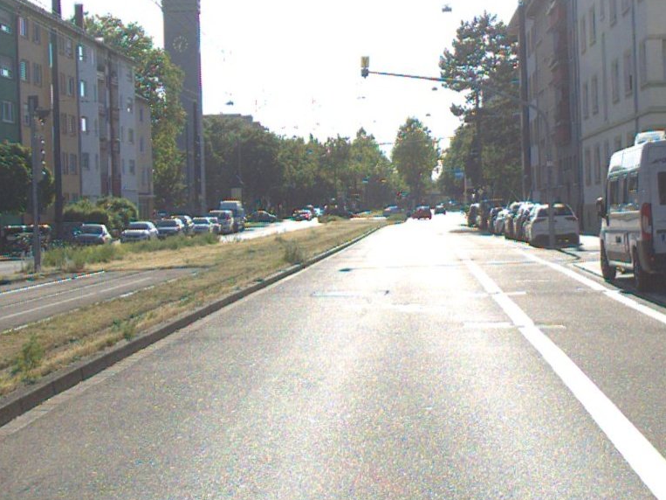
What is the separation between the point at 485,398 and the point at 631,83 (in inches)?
1834

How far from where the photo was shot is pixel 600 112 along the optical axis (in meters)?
64.4

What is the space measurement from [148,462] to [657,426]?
364 cm

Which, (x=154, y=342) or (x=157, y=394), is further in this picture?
(x=154, y=342)

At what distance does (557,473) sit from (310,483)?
1.45 meters

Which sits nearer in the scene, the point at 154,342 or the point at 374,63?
the point at 154,342

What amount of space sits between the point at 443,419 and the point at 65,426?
269cm

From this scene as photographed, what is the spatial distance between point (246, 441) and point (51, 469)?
1448mm

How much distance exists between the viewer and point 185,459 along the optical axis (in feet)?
28.6

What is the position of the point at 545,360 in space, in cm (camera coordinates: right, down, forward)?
(216, 107, 1422)

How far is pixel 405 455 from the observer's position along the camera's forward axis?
875 centimetres

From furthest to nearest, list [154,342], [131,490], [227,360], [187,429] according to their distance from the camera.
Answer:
[154,342]
[227,360]
[187,429]
[131,490]

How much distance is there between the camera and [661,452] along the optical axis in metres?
8.85

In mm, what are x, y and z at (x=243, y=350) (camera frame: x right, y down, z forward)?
(-958, 1036, 15403)

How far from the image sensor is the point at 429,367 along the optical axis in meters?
13.6

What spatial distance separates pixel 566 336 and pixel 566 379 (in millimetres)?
4231

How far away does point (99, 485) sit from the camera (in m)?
7.89

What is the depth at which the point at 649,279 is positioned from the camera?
24.1 metres

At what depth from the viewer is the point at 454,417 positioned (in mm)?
10453

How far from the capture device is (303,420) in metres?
10.3

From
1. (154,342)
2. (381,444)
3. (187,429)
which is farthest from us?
(154,342)

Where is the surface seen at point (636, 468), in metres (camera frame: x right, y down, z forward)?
(1.81, 1.23, 8.33)

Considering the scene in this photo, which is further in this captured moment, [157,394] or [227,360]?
[227,360]
